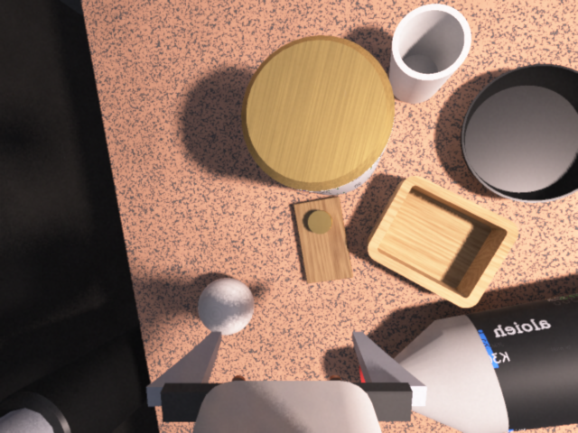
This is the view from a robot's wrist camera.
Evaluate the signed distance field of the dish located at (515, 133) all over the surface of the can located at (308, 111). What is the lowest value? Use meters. 0.050
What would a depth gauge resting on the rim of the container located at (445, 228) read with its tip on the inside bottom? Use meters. 0.027
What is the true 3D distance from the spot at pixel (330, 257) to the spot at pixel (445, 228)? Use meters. 0.085
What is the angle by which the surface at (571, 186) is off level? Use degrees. 76
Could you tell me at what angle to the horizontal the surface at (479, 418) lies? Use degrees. 16
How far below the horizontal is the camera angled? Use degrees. 78
